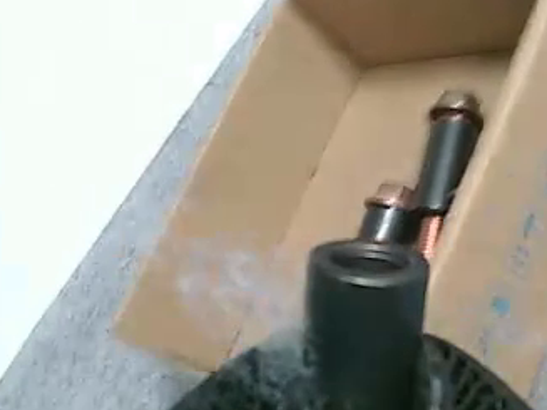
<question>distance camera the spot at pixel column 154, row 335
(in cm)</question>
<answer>28.4 cm.</answer>
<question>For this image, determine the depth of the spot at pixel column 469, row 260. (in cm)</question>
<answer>17.4 cm.</answer>
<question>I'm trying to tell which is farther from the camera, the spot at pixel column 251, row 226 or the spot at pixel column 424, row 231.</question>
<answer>The spot at pixel column 251, row 226.</answer>
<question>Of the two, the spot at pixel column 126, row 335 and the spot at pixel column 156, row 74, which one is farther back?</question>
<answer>The spot at pixel column 156, row 74.</answer>
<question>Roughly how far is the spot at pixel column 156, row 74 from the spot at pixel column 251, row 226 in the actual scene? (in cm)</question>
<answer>18.6 cm.</answer>
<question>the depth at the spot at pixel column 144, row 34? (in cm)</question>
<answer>45.2 cm.</answer>
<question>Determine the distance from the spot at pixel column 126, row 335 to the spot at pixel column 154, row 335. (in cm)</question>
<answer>1.0 cm.</answer>
